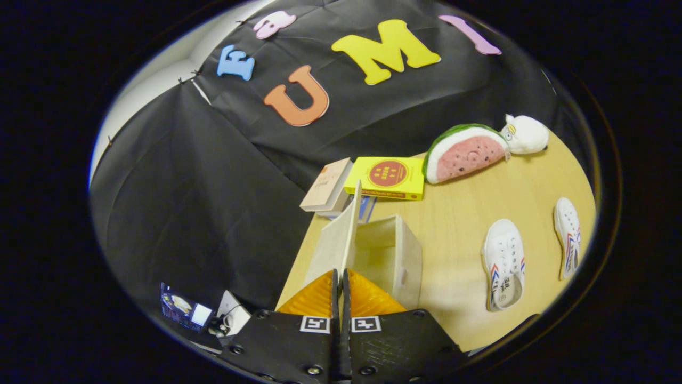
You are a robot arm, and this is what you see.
The watermelon plush seen at 465,151 vs the spot at 322,68: is the first one nearer the camera?
(A) No
(B) Yes
B
The desk seen at 458,213 vs the spot at 299,125: is the first one nearer the camera?
(A) No
(B) Yes
B
The spot at 383,103 vs the spot at 227,157: is the first one nearer the camera?
(A) No
(B) Yes
B
The spot at 342,186 vs the spot at 226,137: is the first one nearer the camera?
(A) Yes
(B) No
A
Looking at this photo, what's the depth of the spot at 217,274?
(A) 46 cm
(B) 71 cm
(C) 108 cm
B
If you measured straight from the desk seen at 458,213 to the watermelon plush seen at 465,151 with a ruler, what would you get?
(A) 21 cm
(B) 31 cm
A
